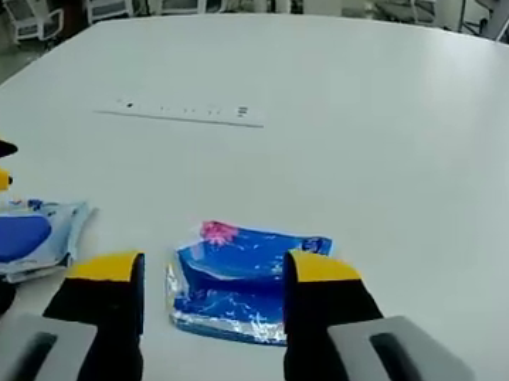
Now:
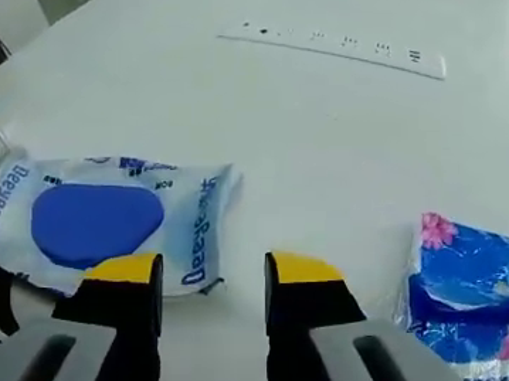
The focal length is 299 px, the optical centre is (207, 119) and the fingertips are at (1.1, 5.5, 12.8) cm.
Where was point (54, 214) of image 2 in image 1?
out of view
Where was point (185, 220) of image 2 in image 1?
[62, 233]
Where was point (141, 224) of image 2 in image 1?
[38, 237]
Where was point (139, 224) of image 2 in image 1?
[37, 237]
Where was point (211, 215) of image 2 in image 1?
[71, 226]
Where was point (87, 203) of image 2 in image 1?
[8, 227]
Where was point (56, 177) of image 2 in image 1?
out of view
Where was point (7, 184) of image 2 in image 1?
out of view
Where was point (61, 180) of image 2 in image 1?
out of view
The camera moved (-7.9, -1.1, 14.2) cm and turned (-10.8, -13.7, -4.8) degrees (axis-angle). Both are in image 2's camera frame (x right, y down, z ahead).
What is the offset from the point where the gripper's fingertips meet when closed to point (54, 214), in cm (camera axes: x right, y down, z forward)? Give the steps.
Same point in image 1: out of view, so can't triangulate
Depth by eye ≈ 19.8 cm
Right of the camera ≈ -11.6 cm
Down from the camera ≈ 7.2 cm
From the fingertips = (right, down, depth) - fingertips = (-11.6, 7.2, 19.8) - (1.1, 5.5, 12.8) = (-12.7, 1.7, 7.0) cm
Would the fingertips close on that exact spot? no
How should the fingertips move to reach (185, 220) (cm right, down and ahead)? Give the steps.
Same point in image 1: (62, 233)
Lens distortion: too large to triangulate
Depth by eye ≈ 19.2 cm
Right of the camera ≈ -1.5 cm
Down from the camera ≈ 6.8 cm
From the fingertips = (right, down, depth) - fingertips = (-1.5, 6.8, 19.2) - (1.1, 5.5, 12.8) = (-2.6, 1.3, 6.4) cm
Would the fingertips close on that exact spot? no
